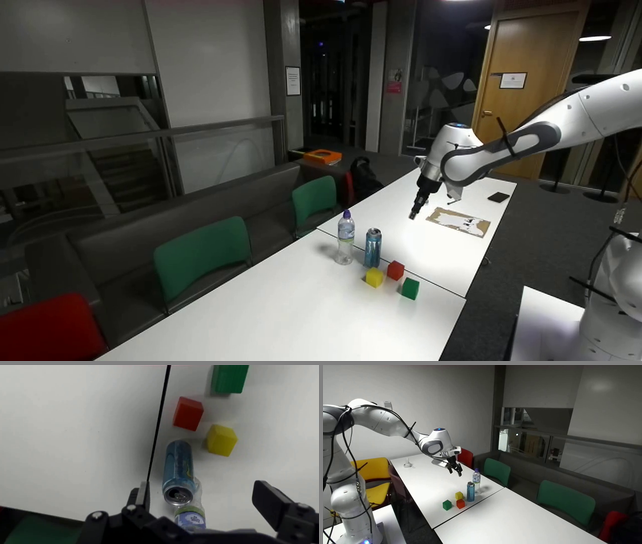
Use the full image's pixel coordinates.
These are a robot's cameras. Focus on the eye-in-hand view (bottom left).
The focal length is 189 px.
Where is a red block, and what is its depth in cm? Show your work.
Pixel: (188, 414)
Opposite edges: (175, 410), (201, 418)
Span in pixels = sqrt((201 - 175)^2 + (418 - 410)^2) = 27 px
True span: about 5.5 cm
Depth = focal length * true span / span in pixels = 189 * 5.5 / 27 = 38.5 cm
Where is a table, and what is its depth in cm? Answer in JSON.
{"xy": [72, 448], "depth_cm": 50.9}
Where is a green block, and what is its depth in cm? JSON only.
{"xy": [230, 378], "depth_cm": 33.6}
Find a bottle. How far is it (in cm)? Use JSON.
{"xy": [191, 520], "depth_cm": 39.9}
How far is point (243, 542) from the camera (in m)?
0.080
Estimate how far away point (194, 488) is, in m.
0.350
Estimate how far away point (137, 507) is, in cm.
11.6
